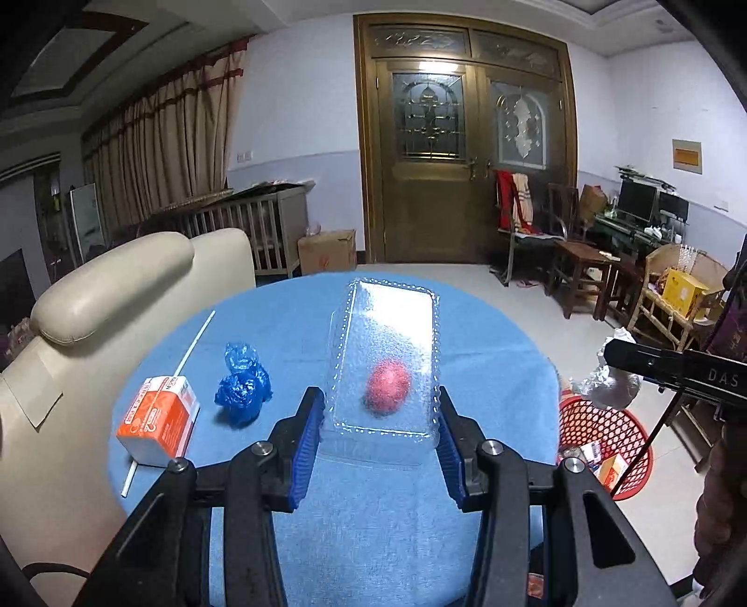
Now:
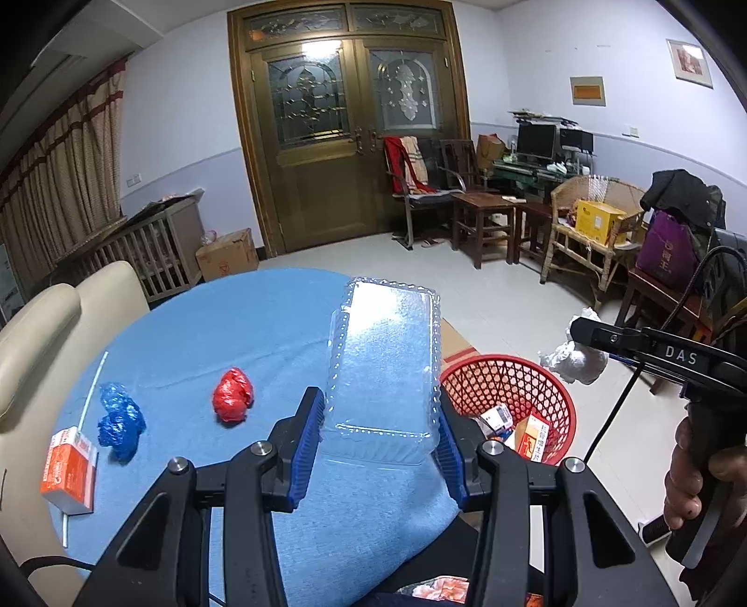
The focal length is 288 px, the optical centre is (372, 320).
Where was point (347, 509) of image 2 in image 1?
hidden
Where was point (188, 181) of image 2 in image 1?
[301, 170]
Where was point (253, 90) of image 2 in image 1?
[376, 97]
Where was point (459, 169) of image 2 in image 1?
[562, 216]
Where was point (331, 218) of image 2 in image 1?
[434, 239]
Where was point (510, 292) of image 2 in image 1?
[593, 347]
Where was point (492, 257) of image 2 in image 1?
[581, 310]
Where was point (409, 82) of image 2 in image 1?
[525, 119]
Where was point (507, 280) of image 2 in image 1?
[591, 335]
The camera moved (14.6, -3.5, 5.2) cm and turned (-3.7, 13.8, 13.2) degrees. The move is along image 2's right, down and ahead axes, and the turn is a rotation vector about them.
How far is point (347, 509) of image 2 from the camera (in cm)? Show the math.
Match in image 1: hidden, so can't triangulate
Estimated depth ≈ 25.4 cm
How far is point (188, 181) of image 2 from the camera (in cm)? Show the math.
Match in image 1: (301, 170)
Lens distortion: too large to triangulate
Estimated depth ≈ 202.3 cm
